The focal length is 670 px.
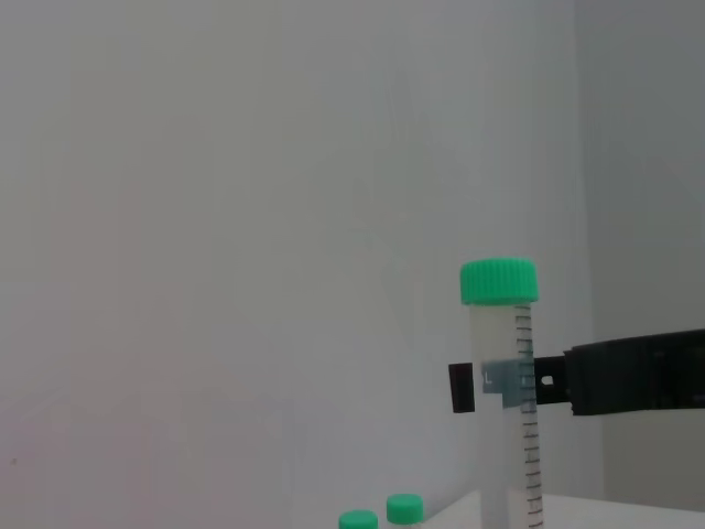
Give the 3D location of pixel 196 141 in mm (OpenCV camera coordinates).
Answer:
(-96, -81, 435)

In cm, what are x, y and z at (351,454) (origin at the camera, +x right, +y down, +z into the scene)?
(0.5, 14.9, 53.4)

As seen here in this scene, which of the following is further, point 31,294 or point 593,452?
point 593,452

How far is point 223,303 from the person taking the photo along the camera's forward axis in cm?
44.2

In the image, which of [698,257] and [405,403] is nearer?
[405,403]

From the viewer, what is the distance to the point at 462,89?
2.349 feet

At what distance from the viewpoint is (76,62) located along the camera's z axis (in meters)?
0.375

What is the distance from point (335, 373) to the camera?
0.526 meters

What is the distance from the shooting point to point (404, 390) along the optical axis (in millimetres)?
595

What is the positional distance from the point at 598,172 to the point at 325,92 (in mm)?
531

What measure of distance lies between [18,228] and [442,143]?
438 millimetres

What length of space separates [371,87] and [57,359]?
1.173ft

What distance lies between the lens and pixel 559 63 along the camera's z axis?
0.933 meters

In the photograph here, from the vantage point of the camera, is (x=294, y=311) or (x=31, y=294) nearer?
(x=31, y=294)

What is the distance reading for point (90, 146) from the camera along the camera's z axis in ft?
1.240

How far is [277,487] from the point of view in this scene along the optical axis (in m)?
0.468

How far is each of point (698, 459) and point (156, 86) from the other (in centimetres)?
77.7

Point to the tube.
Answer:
(509, 397)
